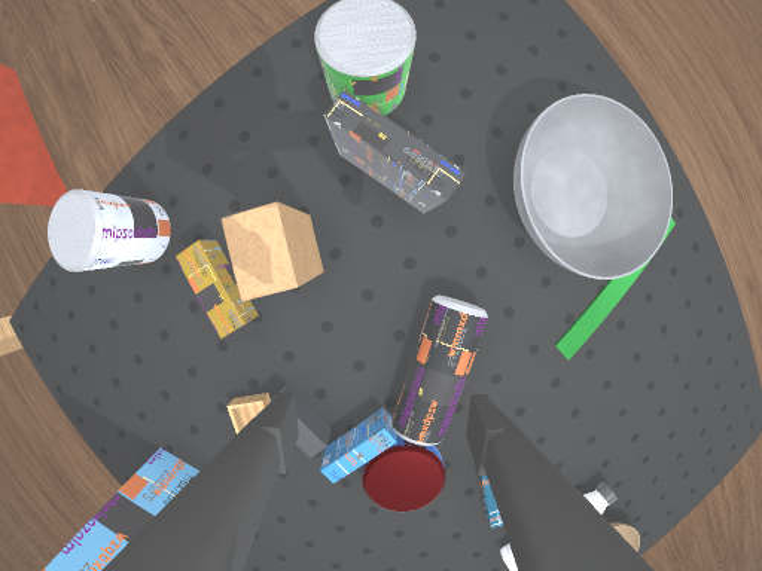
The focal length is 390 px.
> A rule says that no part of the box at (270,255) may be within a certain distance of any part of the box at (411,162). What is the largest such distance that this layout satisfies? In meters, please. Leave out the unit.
0.063
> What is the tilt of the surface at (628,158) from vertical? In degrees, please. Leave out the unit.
32
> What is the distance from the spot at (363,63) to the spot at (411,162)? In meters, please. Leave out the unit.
0.084
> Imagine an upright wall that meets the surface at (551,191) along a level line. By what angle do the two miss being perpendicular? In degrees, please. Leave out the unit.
0
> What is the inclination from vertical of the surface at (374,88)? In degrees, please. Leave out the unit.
0
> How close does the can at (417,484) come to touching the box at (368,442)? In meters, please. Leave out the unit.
0.006
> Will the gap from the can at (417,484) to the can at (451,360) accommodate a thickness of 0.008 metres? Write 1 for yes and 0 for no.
1
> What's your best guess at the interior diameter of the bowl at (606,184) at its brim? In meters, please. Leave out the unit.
0.160
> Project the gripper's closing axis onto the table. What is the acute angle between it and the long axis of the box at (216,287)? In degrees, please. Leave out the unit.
60
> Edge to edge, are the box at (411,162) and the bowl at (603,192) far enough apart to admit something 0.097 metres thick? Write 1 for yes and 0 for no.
0
